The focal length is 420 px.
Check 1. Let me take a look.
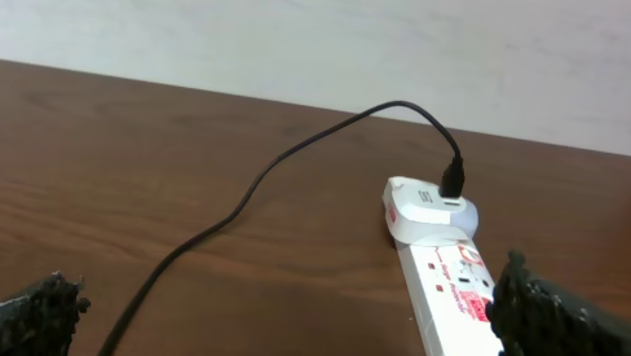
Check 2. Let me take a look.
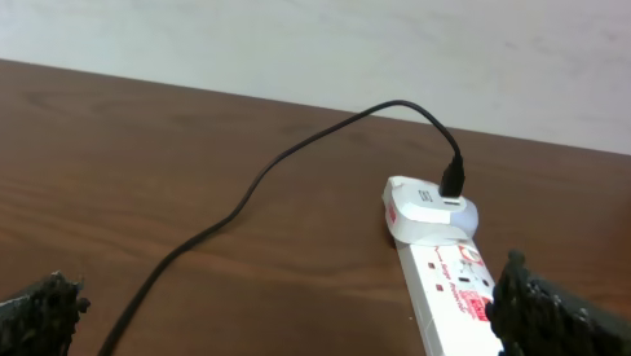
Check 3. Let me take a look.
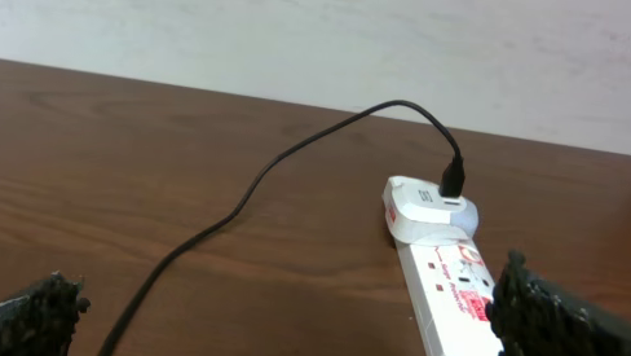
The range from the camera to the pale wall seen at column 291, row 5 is 55 cm.
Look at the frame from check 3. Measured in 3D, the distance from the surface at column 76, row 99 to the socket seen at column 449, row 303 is 49 cm.
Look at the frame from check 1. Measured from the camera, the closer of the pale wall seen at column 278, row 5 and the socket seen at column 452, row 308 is the socket.
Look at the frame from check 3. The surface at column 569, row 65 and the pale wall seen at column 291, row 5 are 39 cm apart.
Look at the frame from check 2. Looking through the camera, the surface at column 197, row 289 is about 30 cm away.
